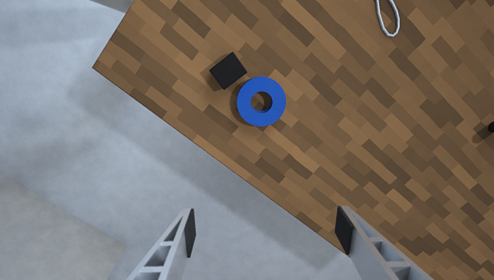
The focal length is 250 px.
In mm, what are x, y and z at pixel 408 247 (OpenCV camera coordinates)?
(309, 204, 478)

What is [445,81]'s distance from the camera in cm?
38.0

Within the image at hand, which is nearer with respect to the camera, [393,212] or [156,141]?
[393,212]

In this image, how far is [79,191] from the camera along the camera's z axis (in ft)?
4.324

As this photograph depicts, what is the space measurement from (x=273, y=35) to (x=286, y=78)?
0.209 feet

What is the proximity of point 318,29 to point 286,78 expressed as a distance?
0.078 metres

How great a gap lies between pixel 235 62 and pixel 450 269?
0.578 m

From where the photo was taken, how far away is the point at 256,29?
34.9 cm

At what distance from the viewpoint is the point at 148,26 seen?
344 mm

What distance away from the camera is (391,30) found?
0.355 metres

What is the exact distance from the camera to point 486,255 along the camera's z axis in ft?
1.608

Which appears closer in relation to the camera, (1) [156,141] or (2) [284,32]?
(2) [284,32]

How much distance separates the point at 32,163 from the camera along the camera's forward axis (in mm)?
1262

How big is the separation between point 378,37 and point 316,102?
12.3 centimetres

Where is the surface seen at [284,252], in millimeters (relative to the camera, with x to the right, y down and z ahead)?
(219, 668, 1486)

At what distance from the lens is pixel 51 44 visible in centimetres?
109.0

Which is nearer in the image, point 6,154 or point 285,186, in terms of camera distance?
point 285,186
